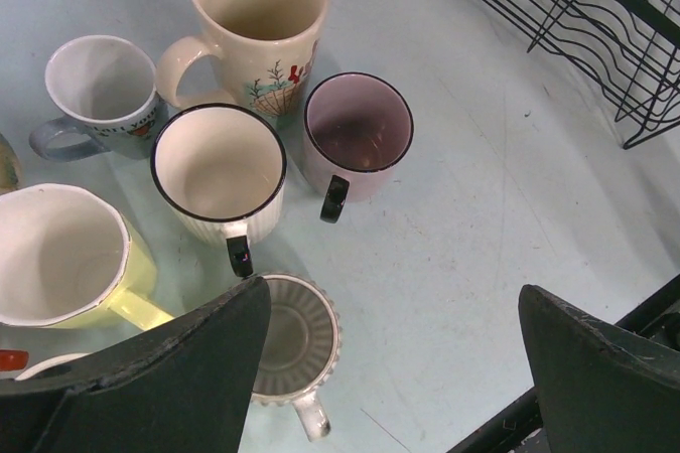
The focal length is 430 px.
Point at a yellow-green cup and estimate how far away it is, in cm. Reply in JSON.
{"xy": [60, 266], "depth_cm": 31.6}
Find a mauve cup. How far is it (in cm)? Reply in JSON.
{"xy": [358, 120], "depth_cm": 40.6}
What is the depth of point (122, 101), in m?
0.342
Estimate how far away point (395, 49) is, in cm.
47.4
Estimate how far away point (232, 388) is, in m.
0.118
